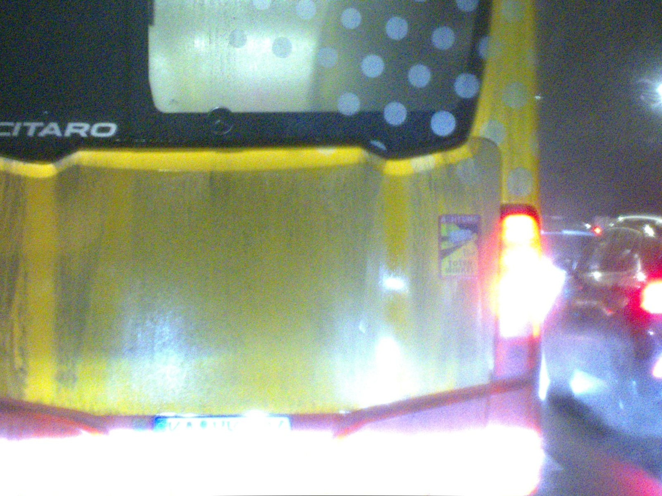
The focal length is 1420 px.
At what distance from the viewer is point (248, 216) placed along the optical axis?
5376 mm

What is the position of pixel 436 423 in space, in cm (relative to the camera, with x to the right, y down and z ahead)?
(40, 66, 540)

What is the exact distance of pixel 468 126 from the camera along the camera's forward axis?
212 inches

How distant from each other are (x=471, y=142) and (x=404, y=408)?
104cm

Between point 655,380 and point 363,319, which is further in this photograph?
point 655,380

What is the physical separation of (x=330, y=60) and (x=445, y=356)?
1.21 m

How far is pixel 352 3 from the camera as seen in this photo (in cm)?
536

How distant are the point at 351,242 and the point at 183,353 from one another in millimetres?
764

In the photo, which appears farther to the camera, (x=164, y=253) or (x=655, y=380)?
(x=655, y=380)

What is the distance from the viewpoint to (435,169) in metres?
5.39

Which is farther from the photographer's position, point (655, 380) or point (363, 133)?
point (655, 380)

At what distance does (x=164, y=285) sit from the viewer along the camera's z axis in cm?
537

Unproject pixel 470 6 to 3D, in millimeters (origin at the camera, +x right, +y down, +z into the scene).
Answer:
(535, -921, 5430)

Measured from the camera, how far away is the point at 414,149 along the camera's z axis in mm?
5411

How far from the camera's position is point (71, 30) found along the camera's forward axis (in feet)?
17.5

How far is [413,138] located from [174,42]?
0.98 metres

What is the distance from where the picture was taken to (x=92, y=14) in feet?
17.4

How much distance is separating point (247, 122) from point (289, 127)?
0.16 metres

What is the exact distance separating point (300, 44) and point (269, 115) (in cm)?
29

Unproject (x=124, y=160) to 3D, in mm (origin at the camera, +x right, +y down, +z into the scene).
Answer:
(-781, -327, 5368)

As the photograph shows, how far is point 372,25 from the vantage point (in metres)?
5.40
